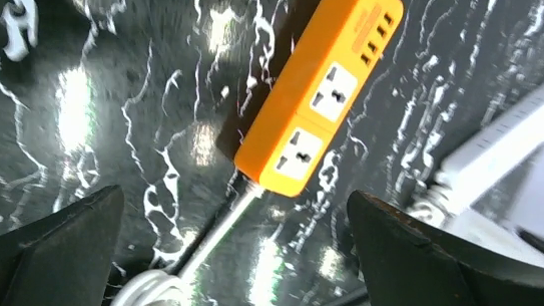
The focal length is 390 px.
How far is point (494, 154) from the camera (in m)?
0.49
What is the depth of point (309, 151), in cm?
28.1
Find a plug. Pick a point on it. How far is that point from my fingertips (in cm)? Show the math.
Where the fingertips would meet: pixel (235, 196), depth ≈ 14.9 cm
Plug: pixel (354, 23), depth ≈ 25.3 cm
Forward = object depth − fingertip depth = 25.3 − 14.9 = 10.4 cm
Right of the fingertips ≈ 7.6 cm
Down from the fingertips ≈ -9.8 cm
Distance = √(forward² + right² + down²) = √(10.4² + 7.6² + (-9.8)²) = 16.2 cm
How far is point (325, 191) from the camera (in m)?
0.37
